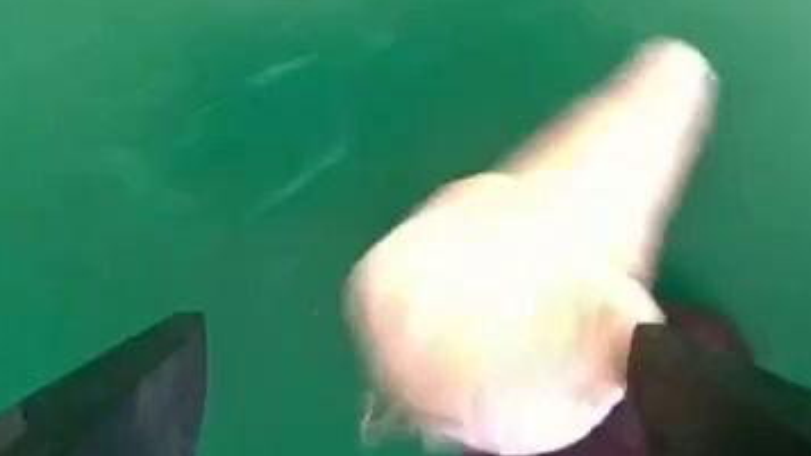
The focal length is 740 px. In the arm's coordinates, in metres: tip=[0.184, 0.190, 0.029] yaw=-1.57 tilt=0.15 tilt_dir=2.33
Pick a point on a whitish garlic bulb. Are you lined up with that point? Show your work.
Whitish garlic bulb: pixel (519, 311)
Where the gripper would land: (429, 342)
Gap right in the picture ≈ 0.012 m
Gap up in the picture ≈ 0.006 m
Picture right, in the arm's axes = (cos(yaw), sin(yaw)) = (cos(-1.57), sin(-1.57)) = (0.001, -1.000)
Picture up, in the arm's axes = (-sin(yaw), cos(yaw)) = (1.000, 0.001)
Move = gap right * picture right + gap up * picture up = 0.012 * (0.001, -1.000) + 0.006 * (1.000, 0.001) = (0.006, -0.012) m
New position = tip + move = (0.184, 0.190) + (0.006, -0.012) = (0.190, 0.178) m
Distance to move = sqrt(0.006^2 + (-0.012)^2) = 0.013 m
Lined up (within 0.02 m)? 0.013 < 0.02, so yes
